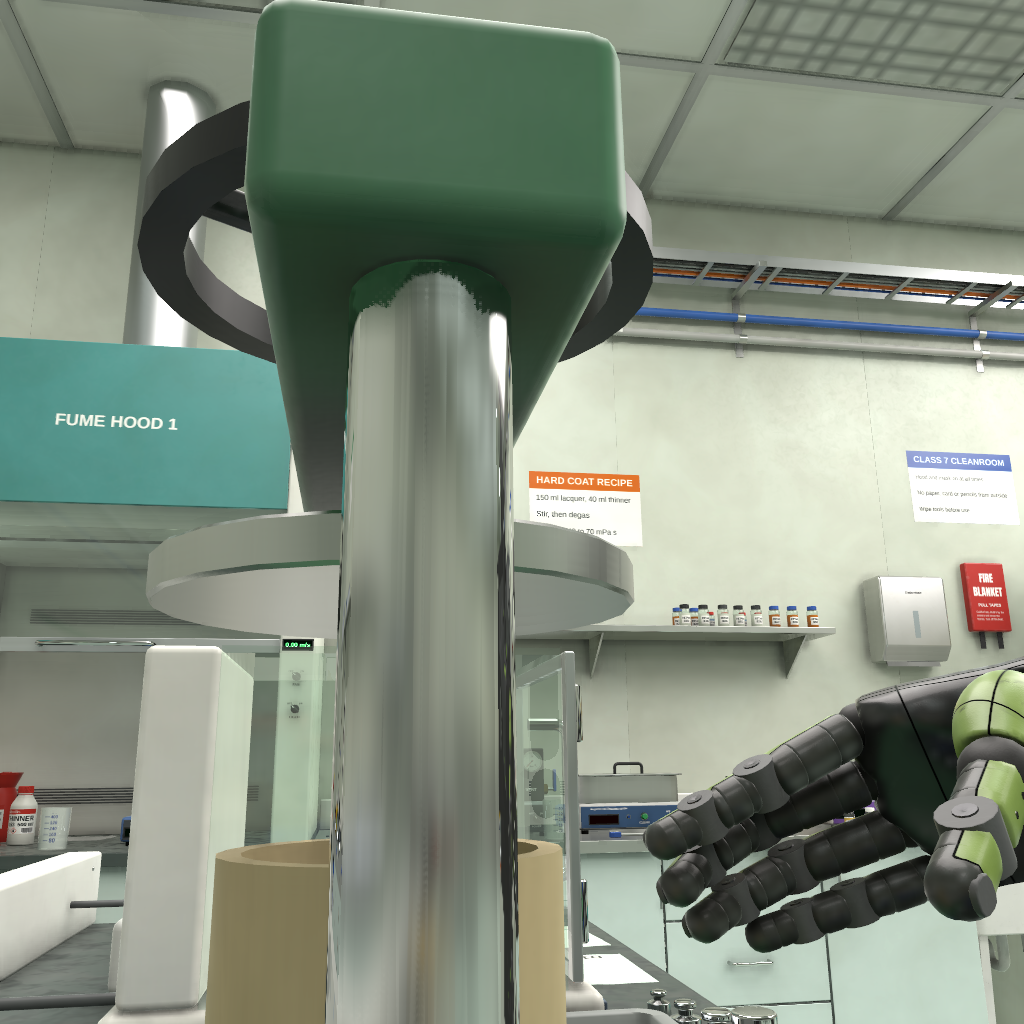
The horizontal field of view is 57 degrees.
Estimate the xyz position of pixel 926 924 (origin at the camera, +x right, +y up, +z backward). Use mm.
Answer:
(1239, -1233, -2815)

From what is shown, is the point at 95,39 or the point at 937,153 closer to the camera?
the point at 95,39

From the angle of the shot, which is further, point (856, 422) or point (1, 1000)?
point (856, 422)

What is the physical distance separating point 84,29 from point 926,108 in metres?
3.097

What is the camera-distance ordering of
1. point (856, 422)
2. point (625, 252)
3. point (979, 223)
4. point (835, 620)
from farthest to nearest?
point (979, 223) > point (856, 422) > point (835, 620) > point (625, 252)

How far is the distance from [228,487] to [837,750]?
261.7cm

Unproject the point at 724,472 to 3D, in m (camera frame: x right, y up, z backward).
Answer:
(0.887, 0.165, -3.930)

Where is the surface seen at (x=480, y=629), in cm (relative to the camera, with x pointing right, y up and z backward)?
(-0.5, -1.7, -13.9)

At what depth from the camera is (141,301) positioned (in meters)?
3.229

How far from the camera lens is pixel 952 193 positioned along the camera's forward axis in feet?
13.793

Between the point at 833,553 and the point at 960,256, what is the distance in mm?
1646

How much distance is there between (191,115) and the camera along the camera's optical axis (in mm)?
3449

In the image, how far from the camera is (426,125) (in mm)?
144

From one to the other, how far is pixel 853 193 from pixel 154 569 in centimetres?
451.5

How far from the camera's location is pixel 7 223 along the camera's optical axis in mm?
3696

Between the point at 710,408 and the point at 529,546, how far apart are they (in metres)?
3.904

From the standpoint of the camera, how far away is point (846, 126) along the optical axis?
3749 millimetres

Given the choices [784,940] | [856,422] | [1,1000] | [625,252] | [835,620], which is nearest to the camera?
[625,252]

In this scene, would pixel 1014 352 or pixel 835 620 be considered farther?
pixel 1014 352

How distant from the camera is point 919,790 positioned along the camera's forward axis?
1.117 ft

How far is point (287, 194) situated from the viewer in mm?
139

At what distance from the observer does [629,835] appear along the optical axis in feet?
9.157

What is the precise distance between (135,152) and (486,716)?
4.299 m
